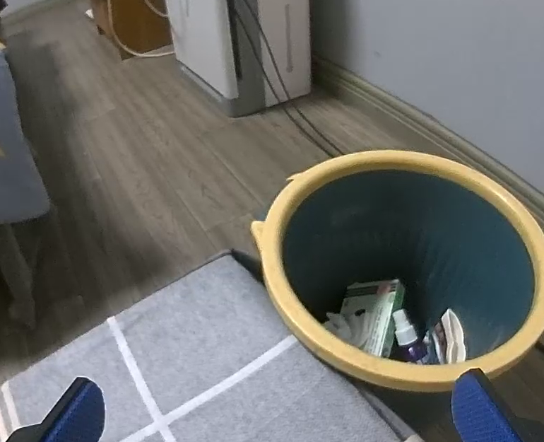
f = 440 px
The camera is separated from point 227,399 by 0.298 m.
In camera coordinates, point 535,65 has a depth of 0.579 m.
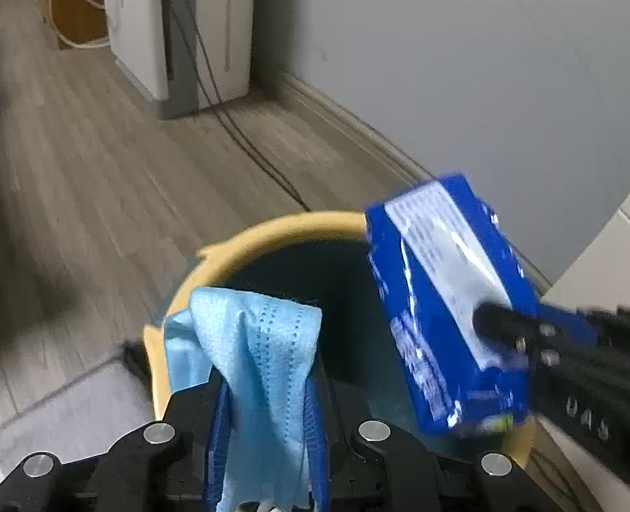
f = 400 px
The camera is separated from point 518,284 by 0.176 m.
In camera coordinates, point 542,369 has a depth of 0.112 m.
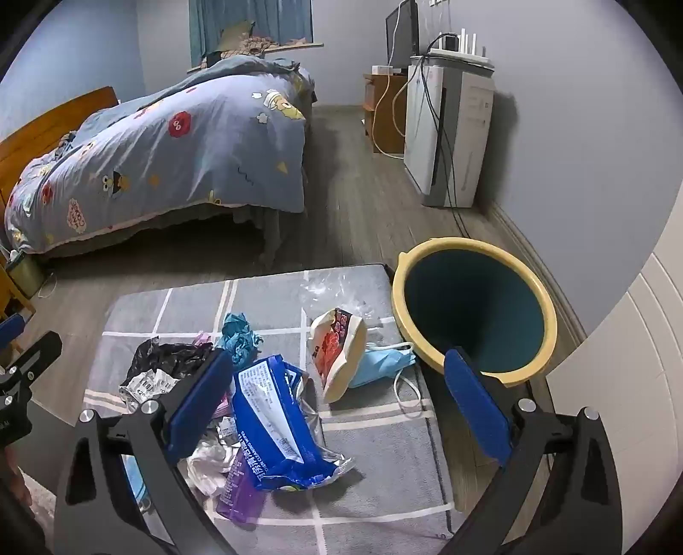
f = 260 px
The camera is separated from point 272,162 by 0.589 m.
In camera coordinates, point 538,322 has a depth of 0.314 m.
